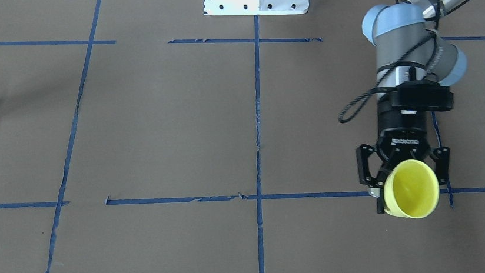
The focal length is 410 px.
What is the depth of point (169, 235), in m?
0.79
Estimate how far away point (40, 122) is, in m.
0.88
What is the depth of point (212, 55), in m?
0.97
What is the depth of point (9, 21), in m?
0.98
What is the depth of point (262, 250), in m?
0.79
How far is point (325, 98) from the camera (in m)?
0.94
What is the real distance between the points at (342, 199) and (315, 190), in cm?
5.8
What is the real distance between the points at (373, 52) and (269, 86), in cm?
27.6
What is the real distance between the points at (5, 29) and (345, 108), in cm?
83.6
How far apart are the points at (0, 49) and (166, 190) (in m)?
0.55
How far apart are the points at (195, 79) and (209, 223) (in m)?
0.34
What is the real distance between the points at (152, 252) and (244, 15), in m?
0.61
